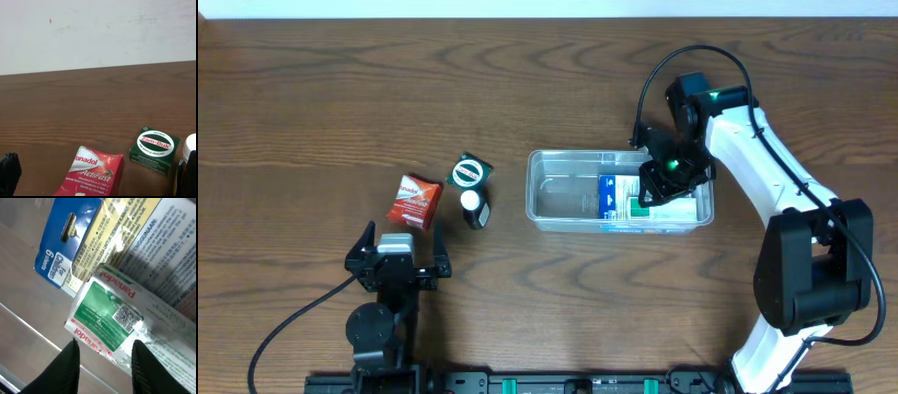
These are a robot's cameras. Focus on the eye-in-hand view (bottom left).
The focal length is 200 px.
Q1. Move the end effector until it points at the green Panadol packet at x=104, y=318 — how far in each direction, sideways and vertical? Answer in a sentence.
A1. The gripper is lined up with the green Panadol packet at x=104, y=318 once it moves 1 millimeter to the left and 7 millimeters up.

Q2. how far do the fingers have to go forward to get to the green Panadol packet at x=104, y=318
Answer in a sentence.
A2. The axial distance from the jaws to the green Panadol packet at x=104, y=318 is 22 millimeters.

